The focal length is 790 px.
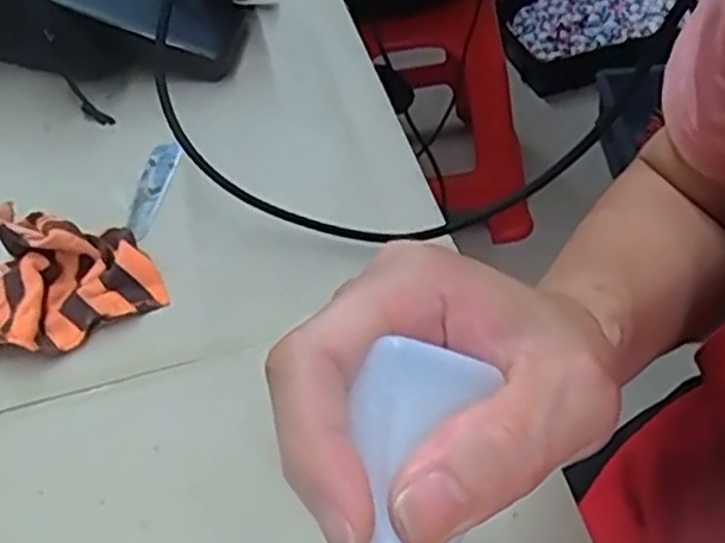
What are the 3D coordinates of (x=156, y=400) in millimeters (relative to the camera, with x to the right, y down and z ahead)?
(-100, 63, 389)

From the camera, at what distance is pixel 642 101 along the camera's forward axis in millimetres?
1528

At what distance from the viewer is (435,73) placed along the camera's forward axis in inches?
62.33

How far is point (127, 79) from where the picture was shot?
571 mm

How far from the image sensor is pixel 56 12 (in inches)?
21.22

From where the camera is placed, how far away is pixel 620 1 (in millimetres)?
1730

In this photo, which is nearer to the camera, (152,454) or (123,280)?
(152,454)

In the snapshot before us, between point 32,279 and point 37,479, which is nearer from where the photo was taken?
point 37,479

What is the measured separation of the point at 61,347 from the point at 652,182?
309 millimetres

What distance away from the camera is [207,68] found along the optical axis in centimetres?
58.5

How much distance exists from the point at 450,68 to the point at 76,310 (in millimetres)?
1278

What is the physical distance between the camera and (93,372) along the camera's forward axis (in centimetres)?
40.7

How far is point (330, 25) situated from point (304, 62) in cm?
4.5

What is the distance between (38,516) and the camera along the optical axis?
359 mm

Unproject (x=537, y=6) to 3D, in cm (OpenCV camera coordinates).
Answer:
(40.1, -60.7, 179.3)

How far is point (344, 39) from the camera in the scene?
0.600 metres

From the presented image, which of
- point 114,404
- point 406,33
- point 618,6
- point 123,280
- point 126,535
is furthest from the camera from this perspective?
point 618,6

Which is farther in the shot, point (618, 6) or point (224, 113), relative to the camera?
point (618, 6)

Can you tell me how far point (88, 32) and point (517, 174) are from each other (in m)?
0.918

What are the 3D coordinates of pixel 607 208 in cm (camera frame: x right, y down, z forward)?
(11.7, -3.0, 37.5)

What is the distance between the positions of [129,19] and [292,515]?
39.1cm

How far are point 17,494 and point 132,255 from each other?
5.38 inches

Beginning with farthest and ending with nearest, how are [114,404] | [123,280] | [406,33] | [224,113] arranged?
[406,33], [224,113], [123,280], [114,404]
